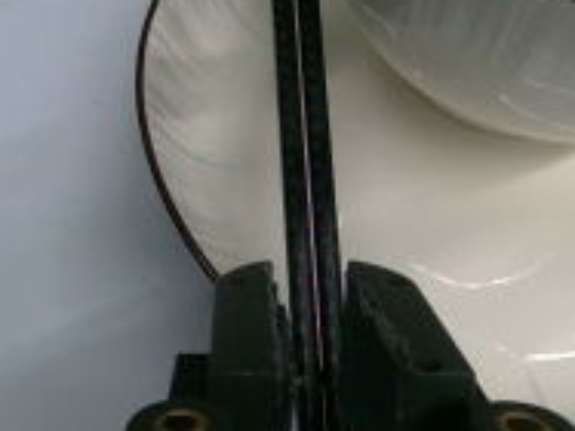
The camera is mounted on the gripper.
* **distance from the thin black stick at (309,235) to point (570,207):** 10.4cm
* **depth to point (321,426):** 9.0cm
* **point (570,207) camera depth:** 18.0cm
* **sensor-to-point (342,13) distance:** 20.2cm
* **shallower of the thin black stick at (309,235) and point (530,112):** The thin black stick at (309,235)
* **distance camera to point (524,127):** 15.3cm
